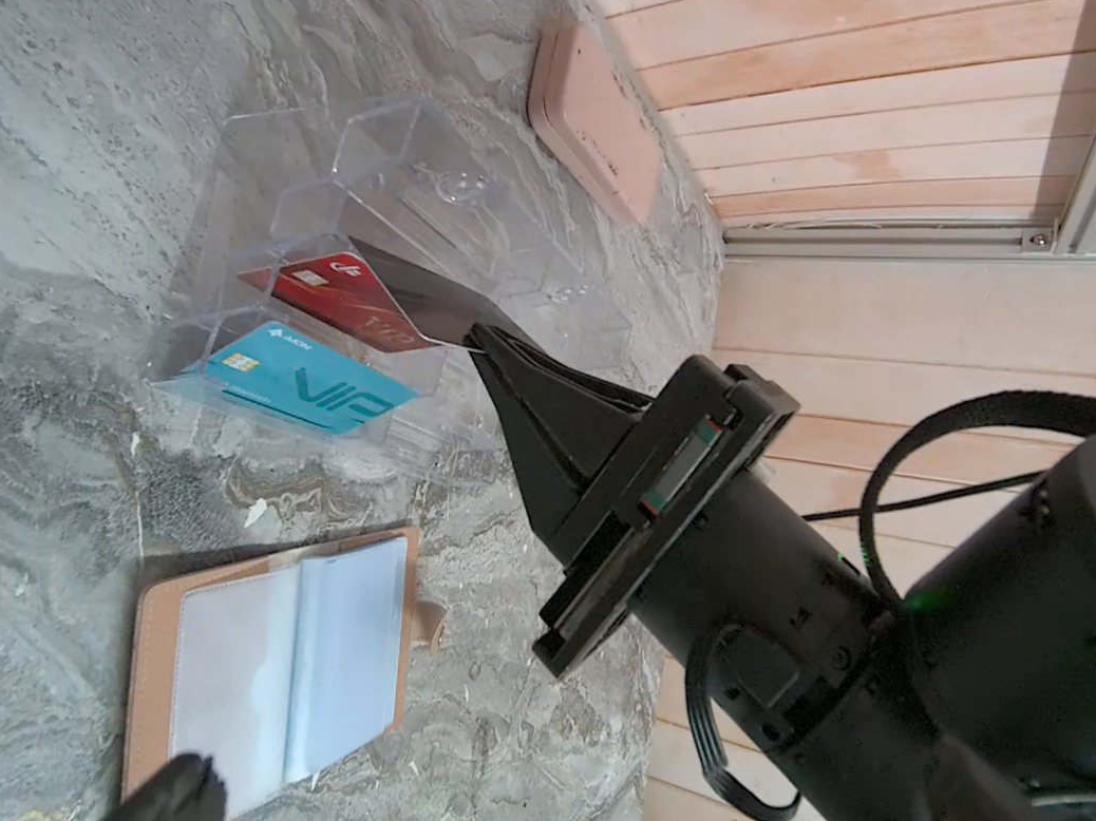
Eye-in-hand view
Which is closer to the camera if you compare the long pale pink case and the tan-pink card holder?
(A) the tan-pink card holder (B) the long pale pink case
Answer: A
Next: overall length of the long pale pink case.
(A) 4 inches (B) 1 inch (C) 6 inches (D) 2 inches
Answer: C
